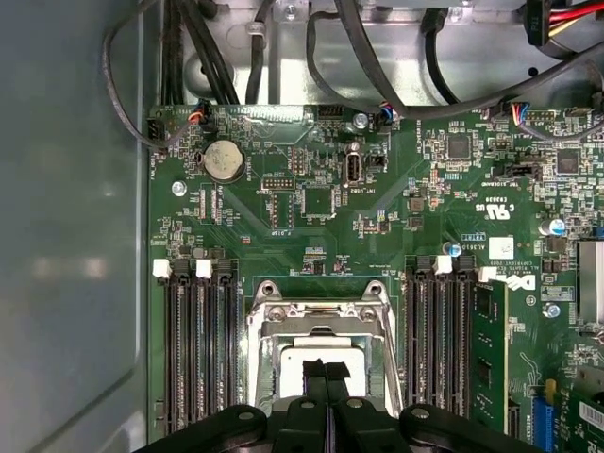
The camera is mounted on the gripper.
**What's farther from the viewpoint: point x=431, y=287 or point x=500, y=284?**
point x=431, y=287

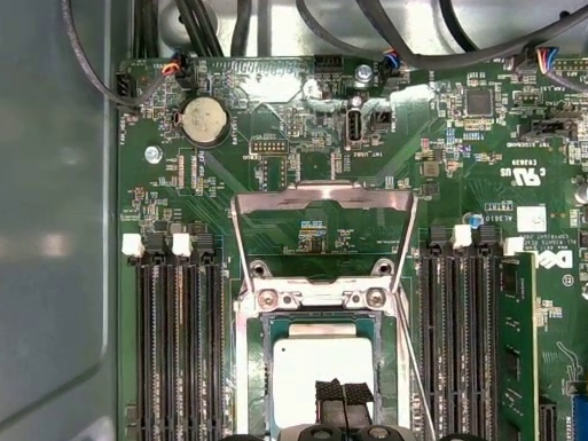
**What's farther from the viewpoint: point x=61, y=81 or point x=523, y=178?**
point x=523, y=178

